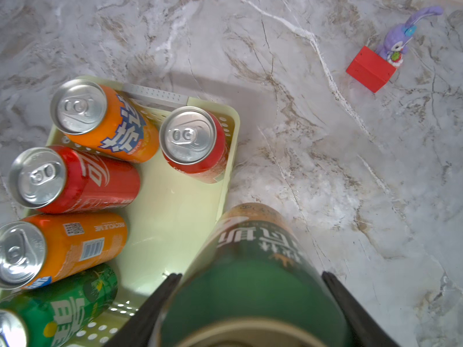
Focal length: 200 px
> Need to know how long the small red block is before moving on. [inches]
2.3 inches
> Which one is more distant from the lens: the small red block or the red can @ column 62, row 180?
the small red block
